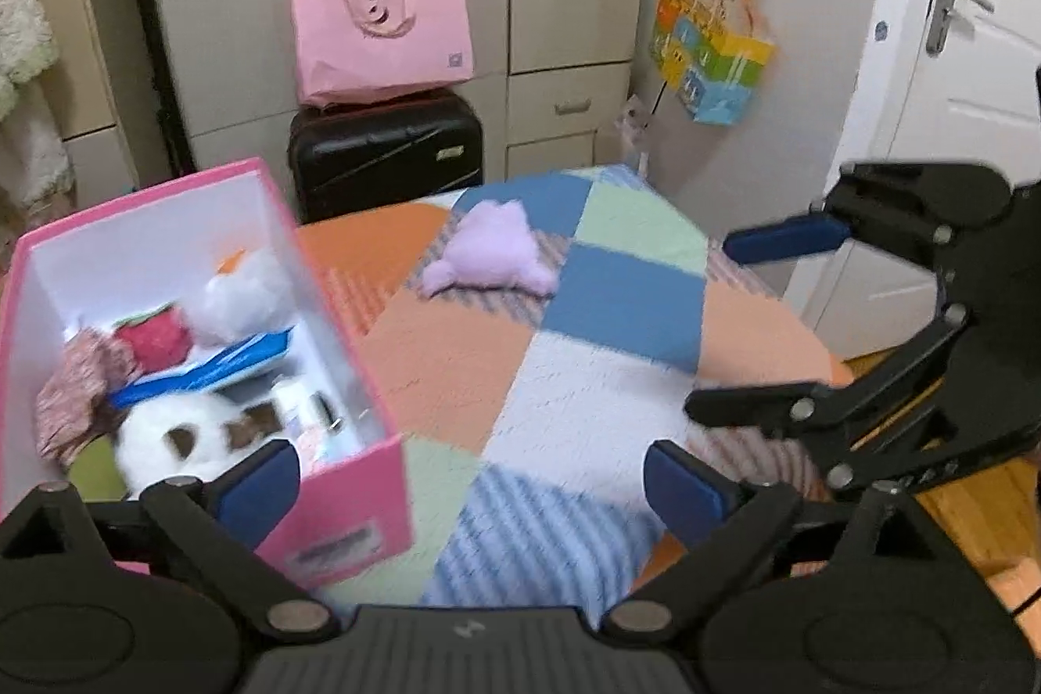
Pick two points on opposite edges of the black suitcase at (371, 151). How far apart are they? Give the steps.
Physical size ≈ 34.7 cm
Endpoints: (290, 169), (481, 128)
Apparent size = √((481 - 290)² + (169 - 128)²) = 195 px
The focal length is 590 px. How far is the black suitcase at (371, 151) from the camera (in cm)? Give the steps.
Distance = focal length × physical size / apparent size = 590 × 34.7 / 195 = 105.0 cm
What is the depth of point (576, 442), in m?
0.357
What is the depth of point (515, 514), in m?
0.320
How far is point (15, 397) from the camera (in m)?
0.265
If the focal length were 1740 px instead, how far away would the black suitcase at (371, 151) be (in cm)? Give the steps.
Distance = focal length × physical size / apparent size = 1740 × 34.7 / 195 = 309.6 cm
